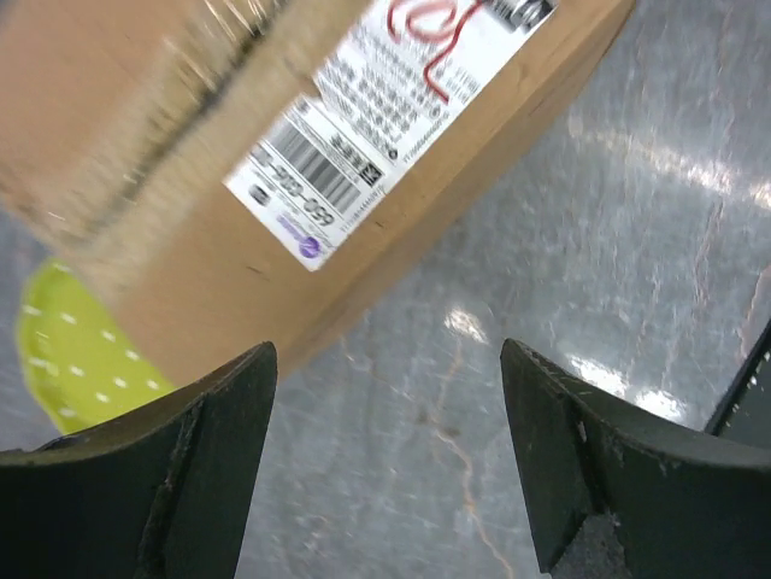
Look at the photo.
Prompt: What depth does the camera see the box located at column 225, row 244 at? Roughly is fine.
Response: about 19 centimetres

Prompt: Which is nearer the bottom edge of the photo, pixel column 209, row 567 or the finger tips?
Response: pixel column 209, row 567

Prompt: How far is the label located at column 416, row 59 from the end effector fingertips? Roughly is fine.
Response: about 10 centimetres

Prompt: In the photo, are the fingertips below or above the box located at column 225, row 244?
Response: below

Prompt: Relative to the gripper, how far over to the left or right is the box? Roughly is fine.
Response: left by 6 centimetres

